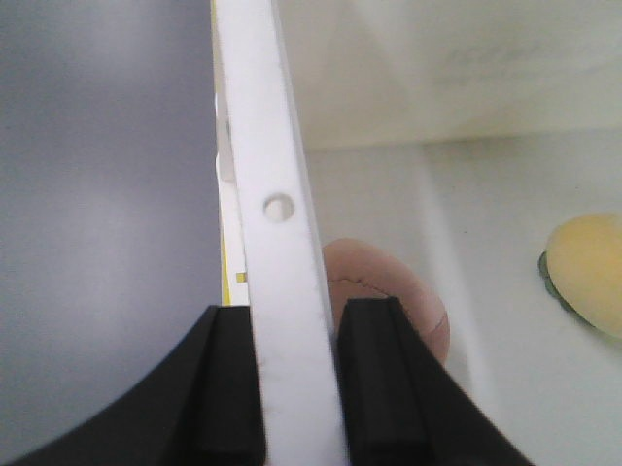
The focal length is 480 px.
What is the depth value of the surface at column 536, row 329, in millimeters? 323 mm
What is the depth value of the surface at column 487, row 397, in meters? 0.295 m
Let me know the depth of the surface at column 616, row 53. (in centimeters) 30.0 cm
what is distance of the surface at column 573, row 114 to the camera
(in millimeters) 379 mm
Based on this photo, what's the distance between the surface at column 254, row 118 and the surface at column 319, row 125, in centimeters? 22.4 cm
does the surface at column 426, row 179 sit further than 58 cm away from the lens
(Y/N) N
